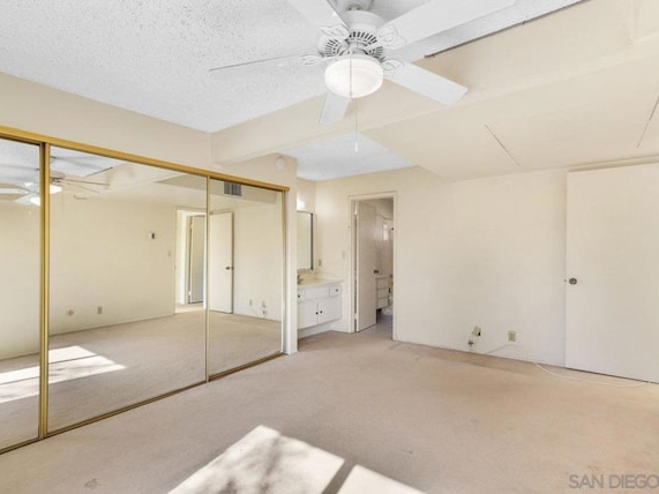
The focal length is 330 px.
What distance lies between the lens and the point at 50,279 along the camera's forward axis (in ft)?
7.90

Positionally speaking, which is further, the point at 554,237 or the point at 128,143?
the point at 554,237

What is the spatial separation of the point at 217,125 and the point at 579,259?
386cm

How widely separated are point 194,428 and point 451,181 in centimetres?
382

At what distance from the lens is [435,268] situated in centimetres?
437

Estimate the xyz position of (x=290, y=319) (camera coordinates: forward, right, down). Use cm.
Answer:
(408, -48, 89)

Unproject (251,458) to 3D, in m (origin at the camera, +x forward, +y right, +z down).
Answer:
(2.03, -0.48, 1.29)

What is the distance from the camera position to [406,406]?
104 inches

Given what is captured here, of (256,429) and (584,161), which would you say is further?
(584,161)

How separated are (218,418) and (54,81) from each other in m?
2.63

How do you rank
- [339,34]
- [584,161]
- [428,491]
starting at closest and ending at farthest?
1. [339,34]
2. [428,491]
3. [584,161]

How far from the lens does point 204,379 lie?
3.24 metres

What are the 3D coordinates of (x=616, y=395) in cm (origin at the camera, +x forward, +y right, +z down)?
(278, 248, 128)

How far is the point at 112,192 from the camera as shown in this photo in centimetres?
286

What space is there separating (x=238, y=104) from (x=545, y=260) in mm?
3556

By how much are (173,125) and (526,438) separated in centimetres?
373

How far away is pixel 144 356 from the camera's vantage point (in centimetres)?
325

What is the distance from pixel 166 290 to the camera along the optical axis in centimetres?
352

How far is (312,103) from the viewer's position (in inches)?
101

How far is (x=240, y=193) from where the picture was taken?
146 inches

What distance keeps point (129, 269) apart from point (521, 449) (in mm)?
3453

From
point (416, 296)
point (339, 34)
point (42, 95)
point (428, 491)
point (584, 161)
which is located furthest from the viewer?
point (416, 296)

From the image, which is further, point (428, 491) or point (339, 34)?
point (428, 491)
